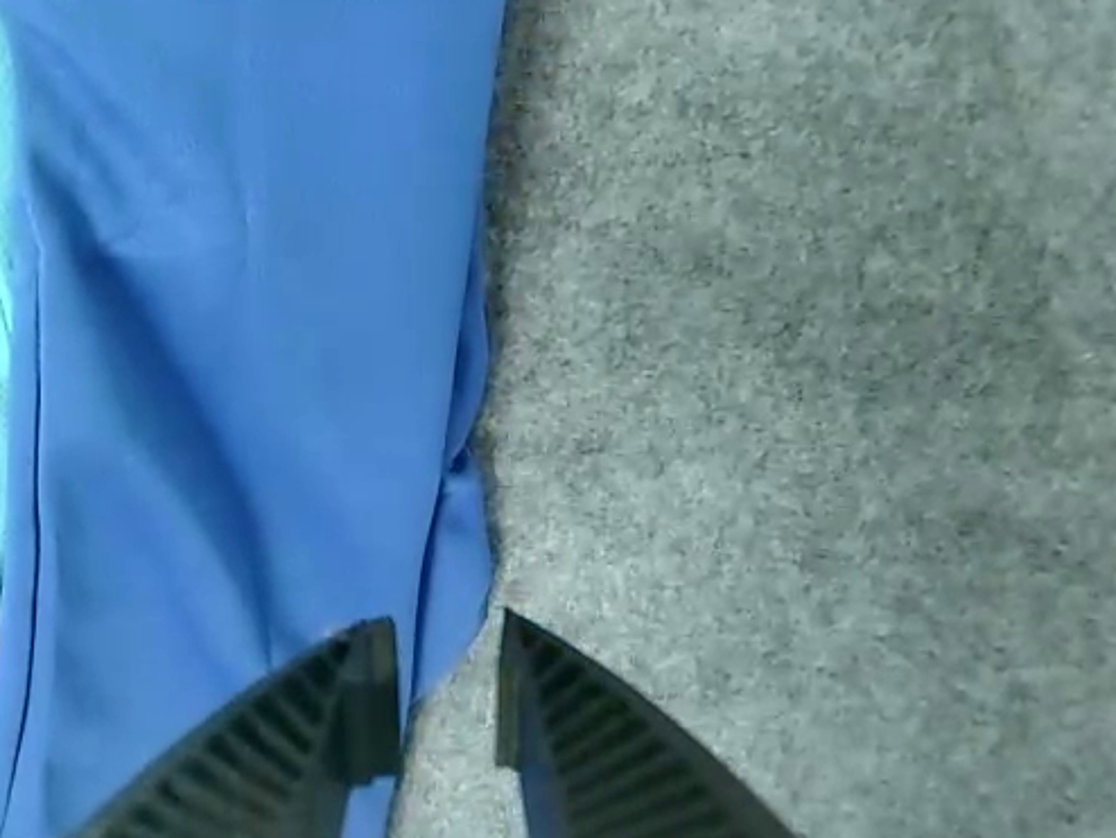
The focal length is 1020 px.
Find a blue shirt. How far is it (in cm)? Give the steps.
Position in the image: (249, 351)
Edges: (11, 420), (469, 433)
Apparent span = √((469 - 11)² + (433 - 420)²) = 458 px
Actual span ≈ 8.9 cm
Distance from the camera = focal length · actual span / apparent span = 1020 · 8.9 / 458 = 19.8 cm
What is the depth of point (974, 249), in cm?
22.8
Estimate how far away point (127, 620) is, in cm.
19.7
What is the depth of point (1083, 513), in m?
0.24
